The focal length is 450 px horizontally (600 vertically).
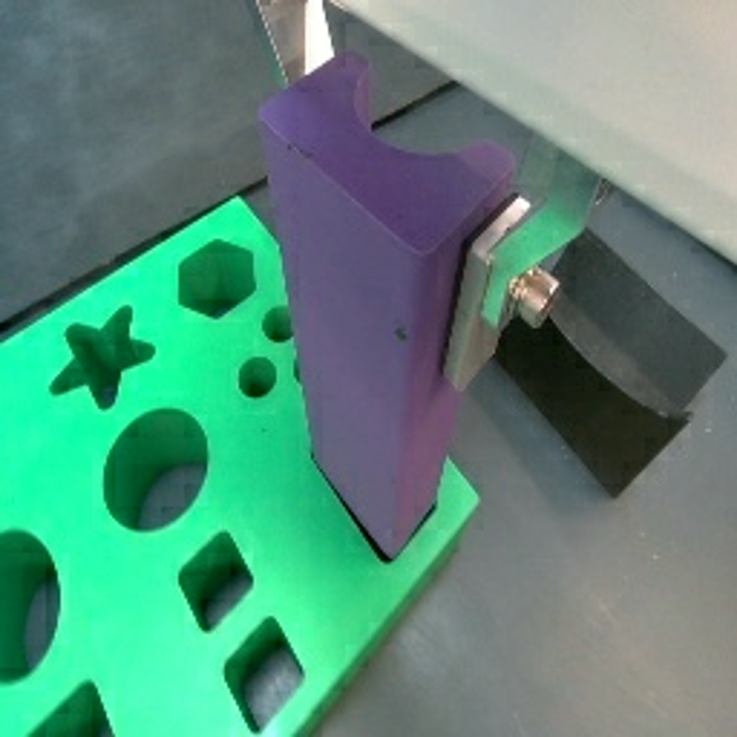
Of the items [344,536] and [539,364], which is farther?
[539,364]

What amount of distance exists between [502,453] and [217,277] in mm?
219

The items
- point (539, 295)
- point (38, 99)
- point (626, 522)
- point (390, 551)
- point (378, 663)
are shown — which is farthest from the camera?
point (38, 99)

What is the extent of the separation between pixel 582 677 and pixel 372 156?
240 millimetres

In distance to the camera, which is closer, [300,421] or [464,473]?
[300,421]

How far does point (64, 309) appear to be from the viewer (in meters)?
0.273

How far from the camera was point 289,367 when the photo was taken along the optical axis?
0.858 ft

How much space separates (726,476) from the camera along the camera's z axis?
0.977 feet

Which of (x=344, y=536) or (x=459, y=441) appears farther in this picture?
(x=459, y=441)

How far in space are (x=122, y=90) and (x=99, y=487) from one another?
0.786 feet

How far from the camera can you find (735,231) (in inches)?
2.37

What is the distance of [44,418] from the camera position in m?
0.240

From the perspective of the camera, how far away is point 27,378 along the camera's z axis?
25.1 centimetres

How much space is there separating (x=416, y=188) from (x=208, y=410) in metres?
0.177

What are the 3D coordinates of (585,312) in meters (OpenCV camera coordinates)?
(0.174, -0.034, 0.345)

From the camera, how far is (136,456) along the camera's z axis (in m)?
0.255

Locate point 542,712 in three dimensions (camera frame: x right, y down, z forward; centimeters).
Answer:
(9.5, 13.4, 23.4)

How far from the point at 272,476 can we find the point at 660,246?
371 mm

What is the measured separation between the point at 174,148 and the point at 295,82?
278mm

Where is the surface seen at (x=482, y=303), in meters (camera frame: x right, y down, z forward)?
(0.030, -0.013, 0.113)

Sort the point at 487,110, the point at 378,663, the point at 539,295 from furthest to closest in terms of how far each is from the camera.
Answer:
the point at 487,110 → the point at 378,663 → the point at 539,295

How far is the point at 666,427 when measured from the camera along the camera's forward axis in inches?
9.35

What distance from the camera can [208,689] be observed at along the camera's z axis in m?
0.188
